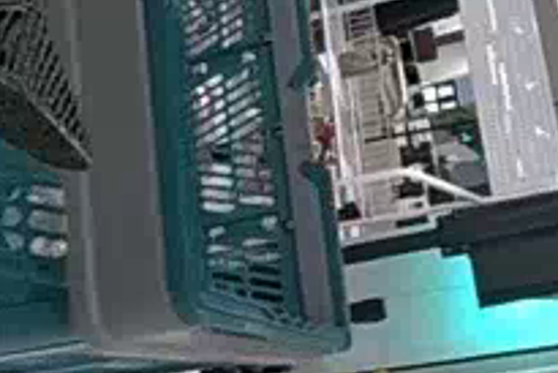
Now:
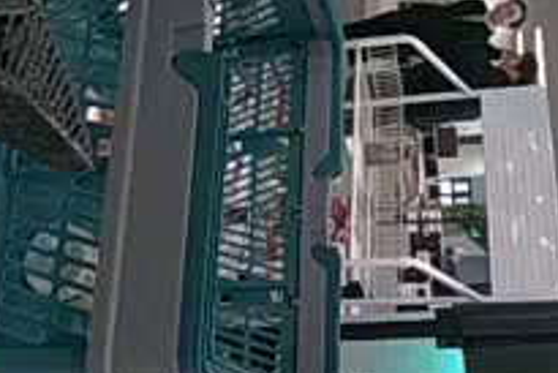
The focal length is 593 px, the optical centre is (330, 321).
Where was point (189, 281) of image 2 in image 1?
[166, 208]
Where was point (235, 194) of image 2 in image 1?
[207, 121]
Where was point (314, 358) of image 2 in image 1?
[318, 279]
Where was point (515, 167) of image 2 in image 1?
[501, 57]
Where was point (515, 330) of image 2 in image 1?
[520, 227]
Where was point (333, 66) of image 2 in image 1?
out of view
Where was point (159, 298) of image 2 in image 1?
[137, 231]
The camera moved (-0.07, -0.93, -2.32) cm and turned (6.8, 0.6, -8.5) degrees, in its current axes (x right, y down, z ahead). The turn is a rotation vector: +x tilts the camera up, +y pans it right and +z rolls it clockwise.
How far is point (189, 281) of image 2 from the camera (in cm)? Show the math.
Match in image 1: (166, 208)
Lens distortion: small
With the camera's turn undone = (166, 208) rotated by (-6.8, -0.6, 8.5) degrees = (175, 256)
Disparity in y = 256 - 281 = -25 px
Pixels from centre = 256 - 321 = -65 px
Depth = (focal length · move down - pixels from centre · move ahead) / disparity = (593 · (-0.93) - (-65) · (-2.32)) / (-25) = (-551.49 - 150.8) / (-25) = -702.29 / (-25) = 28.1 cm
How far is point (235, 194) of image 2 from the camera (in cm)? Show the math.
Match in image 1: (207, 121)
Lens distortion: small
With the camera's turn undone = (207, 121) rotated by (-6.8, -0.6, 8.5) degrees = (230, 180)
Disparity in y = 180 - 194 = -14 px
Pixels from centre = 180 - 321 = -141 px
Depth = (focal length · move down - pixels from centre · move ahead) / disparity = (593 · (-0.93) - (-141) · (-2.32)) / (-14) = (-551.49 - 327.12) / (-14) = -878.61 / (-14) = 62.8 cm
